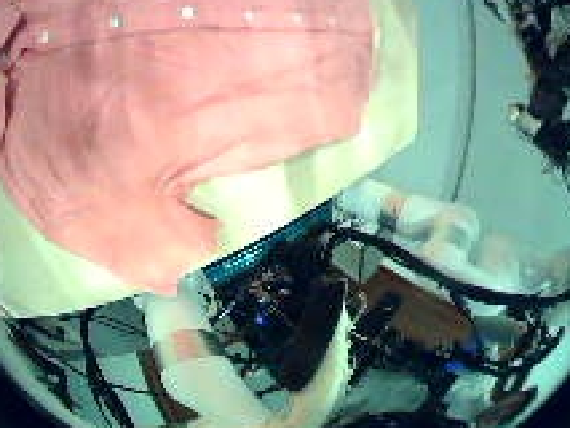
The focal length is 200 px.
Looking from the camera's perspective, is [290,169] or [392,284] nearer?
[290,169]

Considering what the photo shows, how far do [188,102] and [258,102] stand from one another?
9.0 centimetres

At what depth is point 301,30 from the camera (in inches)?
7.99

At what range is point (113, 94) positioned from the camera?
0.136m

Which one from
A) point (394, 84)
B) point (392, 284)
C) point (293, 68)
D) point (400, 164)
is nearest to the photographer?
point (293, 68)

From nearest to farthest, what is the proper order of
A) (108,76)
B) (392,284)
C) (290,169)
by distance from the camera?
(108,76)
(290,169)
(392,284)

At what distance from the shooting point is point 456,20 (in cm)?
42.6

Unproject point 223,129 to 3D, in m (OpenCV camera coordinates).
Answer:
(-0.075, -0.096, 0.221)

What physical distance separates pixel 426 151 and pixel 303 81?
3.541 feet

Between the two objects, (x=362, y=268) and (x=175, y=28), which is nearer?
(x=175, y=28)

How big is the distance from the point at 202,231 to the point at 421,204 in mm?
393

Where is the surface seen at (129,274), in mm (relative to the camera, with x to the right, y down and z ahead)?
(-204, 100, 242)

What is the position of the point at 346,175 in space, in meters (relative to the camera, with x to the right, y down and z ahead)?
(0.131, -0.077, 0.418)

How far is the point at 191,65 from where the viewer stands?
0.531 ft

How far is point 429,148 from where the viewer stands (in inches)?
37.56

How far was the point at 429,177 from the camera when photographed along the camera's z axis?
1.057 meters

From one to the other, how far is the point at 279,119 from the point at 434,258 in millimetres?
345

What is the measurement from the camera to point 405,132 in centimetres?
52.7

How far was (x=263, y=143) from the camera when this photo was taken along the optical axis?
232 millimetres

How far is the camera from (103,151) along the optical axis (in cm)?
15.8

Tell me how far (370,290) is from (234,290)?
4.741 ft

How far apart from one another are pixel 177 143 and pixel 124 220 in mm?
115

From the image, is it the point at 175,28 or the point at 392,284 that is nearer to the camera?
the point at 175,28
